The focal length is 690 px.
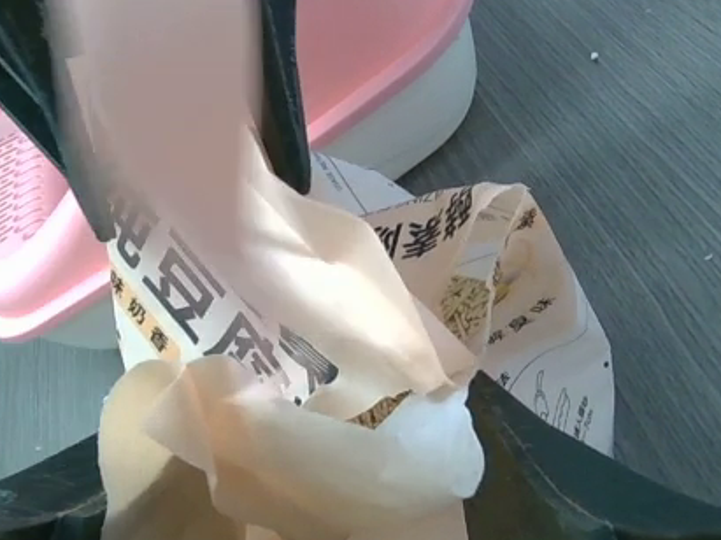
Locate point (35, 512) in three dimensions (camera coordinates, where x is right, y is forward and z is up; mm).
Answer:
(-33, 69, -25)

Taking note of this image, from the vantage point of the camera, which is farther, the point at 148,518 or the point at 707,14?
the point at 707,14

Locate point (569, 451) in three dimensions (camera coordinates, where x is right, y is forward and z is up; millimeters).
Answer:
(29, 96, -26)

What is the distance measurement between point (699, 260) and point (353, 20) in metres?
0.188

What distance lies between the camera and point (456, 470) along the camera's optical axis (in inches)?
4.31

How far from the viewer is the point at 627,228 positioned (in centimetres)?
32.1

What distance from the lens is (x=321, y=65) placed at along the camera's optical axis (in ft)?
1.072

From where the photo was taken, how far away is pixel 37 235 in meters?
0.372

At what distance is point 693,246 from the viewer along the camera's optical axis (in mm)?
301

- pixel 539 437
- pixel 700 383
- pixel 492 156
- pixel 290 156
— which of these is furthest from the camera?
pixel 492 156

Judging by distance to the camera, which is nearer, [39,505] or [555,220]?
[39,505]

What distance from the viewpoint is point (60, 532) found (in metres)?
0.064

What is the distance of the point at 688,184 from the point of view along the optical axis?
317 mm

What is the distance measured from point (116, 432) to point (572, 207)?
29.0cm

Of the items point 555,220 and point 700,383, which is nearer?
point 700,383

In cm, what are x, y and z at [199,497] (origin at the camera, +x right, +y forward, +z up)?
(-2.5, 10.3, -3.5)

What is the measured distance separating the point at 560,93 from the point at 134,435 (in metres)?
0.342

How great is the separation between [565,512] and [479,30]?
0.413 metres

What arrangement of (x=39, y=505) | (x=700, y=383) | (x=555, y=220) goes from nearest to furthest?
1. (x=39, y=505)
2. (x=700, y=383)
3. (x=555, y=220)

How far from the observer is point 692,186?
31.6 cm

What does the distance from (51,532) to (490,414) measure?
7.3 cm

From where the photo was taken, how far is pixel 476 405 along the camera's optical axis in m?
0.124

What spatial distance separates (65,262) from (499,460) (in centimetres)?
31.5
